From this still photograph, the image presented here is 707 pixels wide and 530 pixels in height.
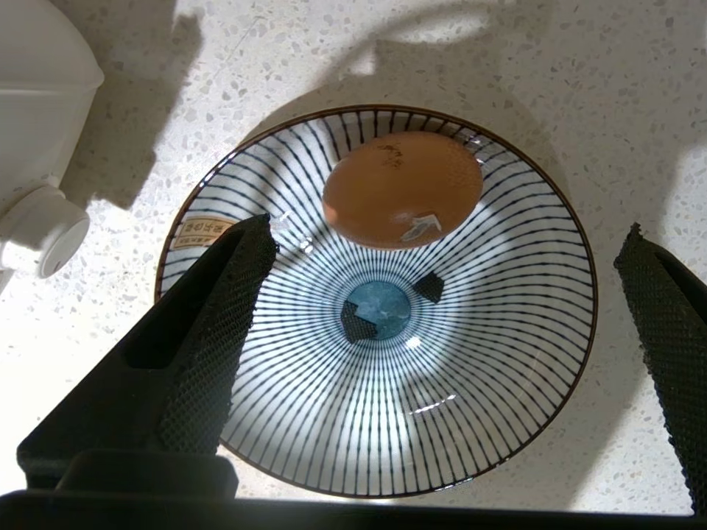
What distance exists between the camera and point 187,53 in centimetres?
19.4

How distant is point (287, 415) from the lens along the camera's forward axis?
24.2 centimetres

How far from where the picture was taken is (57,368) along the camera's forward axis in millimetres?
250

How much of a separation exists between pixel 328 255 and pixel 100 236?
0.10m

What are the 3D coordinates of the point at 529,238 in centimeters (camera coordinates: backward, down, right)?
(-20.1, -1.2, 7.6)

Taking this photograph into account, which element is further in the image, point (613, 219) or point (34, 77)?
point (613, 219)

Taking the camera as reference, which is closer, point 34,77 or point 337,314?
point 34,77

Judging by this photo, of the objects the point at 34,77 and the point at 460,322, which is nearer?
the point at 34,77

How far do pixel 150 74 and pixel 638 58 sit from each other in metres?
0.20

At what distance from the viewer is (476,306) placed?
219 mm

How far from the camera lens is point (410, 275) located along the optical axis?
216mm

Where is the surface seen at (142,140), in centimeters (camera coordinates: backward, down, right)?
(-20.7, -5.2, -8.7)

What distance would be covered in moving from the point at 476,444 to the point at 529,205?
0.12 metres

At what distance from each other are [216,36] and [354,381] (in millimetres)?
162

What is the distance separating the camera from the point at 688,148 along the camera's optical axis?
0.20 m

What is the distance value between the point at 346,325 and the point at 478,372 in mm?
69

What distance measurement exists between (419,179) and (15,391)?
233mm

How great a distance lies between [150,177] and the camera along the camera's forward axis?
212 millimetres

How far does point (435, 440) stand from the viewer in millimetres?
236

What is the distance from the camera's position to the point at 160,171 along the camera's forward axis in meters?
0.21

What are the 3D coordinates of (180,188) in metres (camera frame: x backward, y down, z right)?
(-0.214, -0.033, -0.074)
